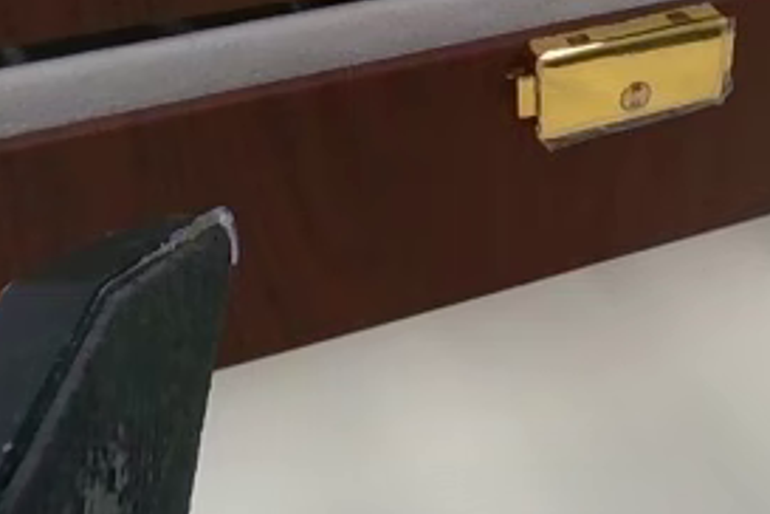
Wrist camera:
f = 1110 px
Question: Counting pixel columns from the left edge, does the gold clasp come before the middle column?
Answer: no

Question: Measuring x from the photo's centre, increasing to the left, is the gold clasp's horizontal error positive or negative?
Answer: negative

